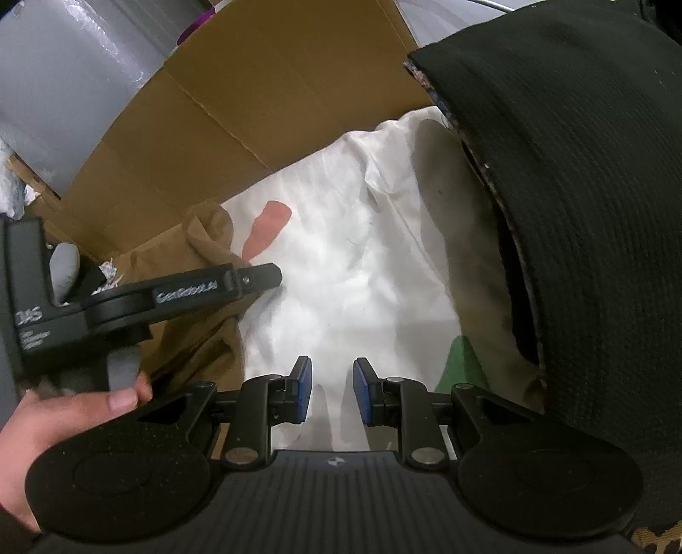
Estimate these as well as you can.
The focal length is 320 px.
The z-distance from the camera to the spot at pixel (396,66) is 21.6 cm.
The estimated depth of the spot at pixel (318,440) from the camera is 14.8 cm.
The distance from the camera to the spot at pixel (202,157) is 34.9 cm.
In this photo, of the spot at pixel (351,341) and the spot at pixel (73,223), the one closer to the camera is the spot at pixel (351,341).
